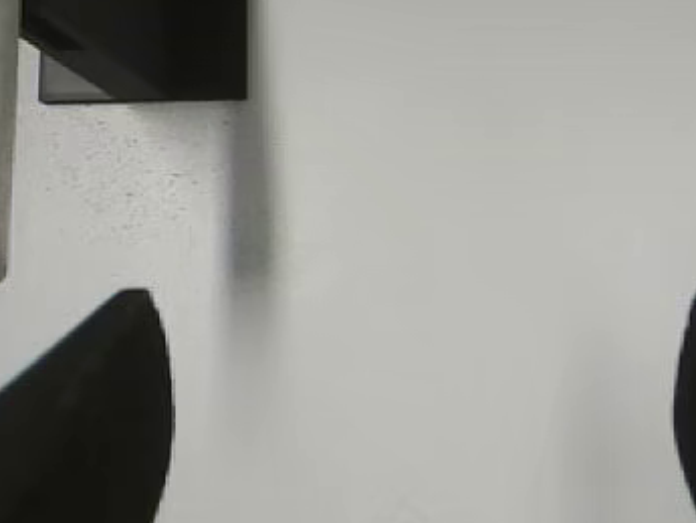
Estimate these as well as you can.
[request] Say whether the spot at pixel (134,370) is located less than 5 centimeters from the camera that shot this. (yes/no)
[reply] No
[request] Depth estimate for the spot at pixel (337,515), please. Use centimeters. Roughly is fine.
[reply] 37 centimeters
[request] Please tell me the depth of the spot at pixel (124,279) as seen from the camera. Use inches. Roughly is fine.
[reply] 15 inches
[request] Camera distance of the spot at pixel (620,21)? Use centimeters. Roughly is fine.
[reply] 37 centimeters
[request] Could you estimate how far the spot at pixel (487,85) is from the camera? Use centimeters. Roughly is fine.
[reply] 37 centimeters
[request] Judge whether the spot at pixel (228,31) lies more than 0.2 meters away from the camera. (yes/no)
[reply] Yes
